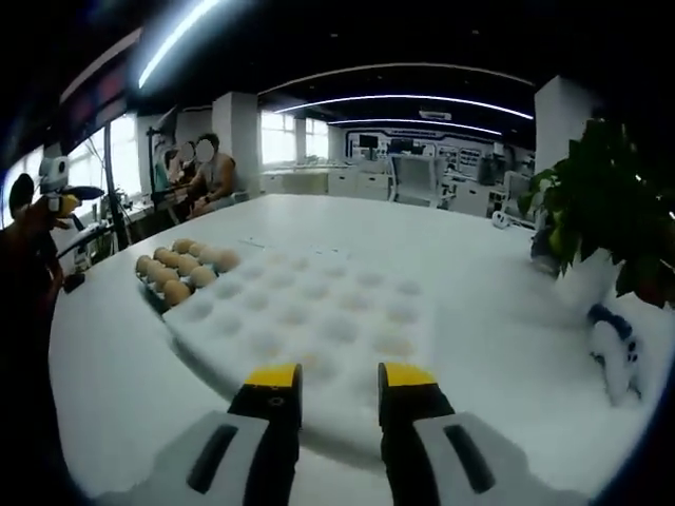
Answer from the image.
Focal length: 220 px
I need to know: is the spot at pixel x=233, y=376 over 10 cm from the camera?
yep
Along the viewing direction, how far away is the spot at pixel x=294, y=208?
83.4 cm
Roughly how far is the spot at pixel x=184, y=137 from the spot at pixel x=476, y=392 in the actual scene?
553.6 cm
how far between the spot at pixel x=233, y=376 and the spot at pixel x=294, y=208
74.8 cm
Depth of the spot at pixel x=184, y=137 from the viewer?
338.0 cm
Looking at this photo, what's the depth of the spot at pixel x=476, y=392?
14.9 cm
